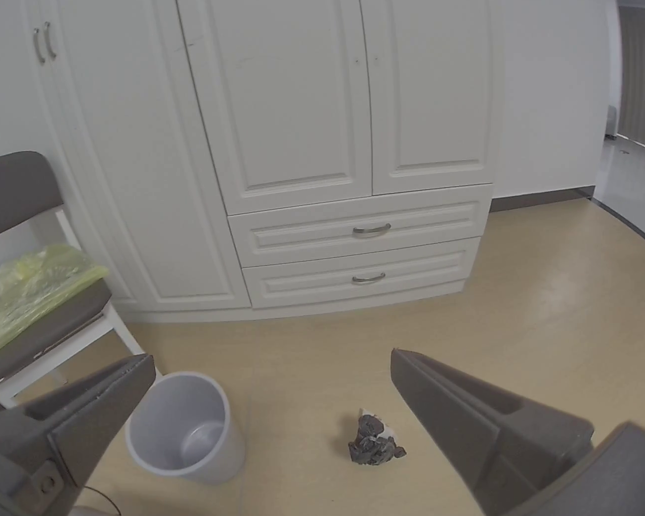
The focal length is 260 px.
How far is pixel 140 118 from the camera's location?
1.522 ft

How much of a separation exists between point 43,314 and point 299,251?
673mm

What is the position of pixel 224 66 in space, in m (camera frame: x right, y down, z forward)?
(-0.198, -0.417, 0.441)

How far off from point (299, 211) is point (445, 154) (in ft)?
1.397

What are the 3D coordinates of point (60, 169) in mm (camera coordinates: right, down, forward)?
(-757, -245, 478)

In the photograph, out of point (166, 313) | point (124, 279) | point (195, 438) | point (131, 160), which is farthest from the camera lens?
point (166, 313)

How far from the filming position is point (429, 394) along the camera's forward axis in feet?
0.255

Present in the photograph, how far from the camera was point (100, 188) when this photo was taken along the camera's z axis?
21.32 inches

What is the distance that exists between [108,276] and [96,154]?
46.4 centimetres

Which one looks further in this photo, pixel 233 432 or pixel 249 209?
pixel 249 209

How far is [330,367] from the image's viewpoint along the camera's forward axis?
78.0cm

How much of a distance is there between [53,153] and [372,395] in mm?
1164

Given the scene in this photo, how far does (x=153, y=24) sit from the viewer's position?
34.4 centimetres

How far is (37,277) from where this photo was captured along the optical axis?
362 millimetres

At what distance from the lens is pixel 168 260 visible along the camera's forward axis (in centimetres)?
72.2

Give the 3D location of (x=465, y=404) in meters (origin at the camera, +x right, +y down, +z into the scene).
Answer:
(0.041, 0.040, 0.065)

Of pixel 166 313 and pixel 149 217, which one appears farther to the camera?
pixel 166 313

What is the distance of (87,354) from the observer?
73.9cm

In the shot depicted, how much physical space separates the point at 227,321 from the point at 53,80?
97.3 centimetres

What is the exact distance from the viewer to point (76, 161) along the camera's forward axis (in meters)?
0.480

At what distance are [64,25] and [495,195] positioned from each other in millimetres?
2010

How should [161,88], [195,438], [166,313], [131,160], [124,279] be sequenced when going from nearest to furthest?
[161,88] → [131,160] → [195,438] → [124,279] → [166,313]

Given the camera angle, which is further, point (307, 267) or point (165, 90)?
point (307, 267)
